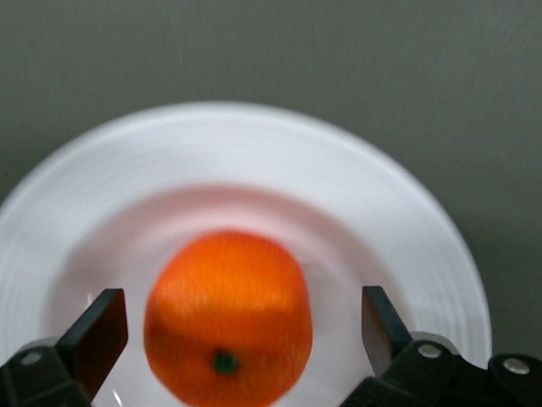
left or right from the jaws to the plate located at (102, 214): Left
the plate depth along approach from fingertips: 0.6 centimeters
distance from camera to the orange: 13.6 centimeters
